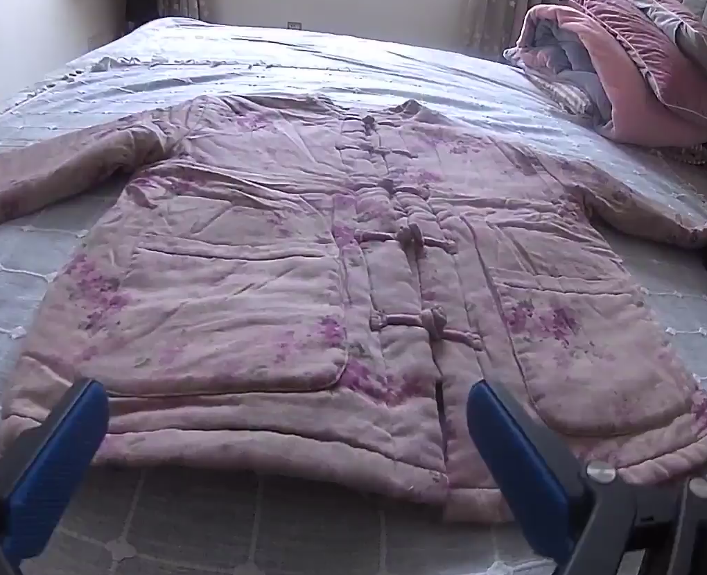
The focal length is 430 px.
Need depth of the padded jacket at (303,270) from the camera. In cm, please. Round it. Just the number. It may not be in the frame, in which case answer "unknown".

33

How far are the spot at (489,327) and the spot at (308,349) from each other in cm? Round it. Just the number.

16

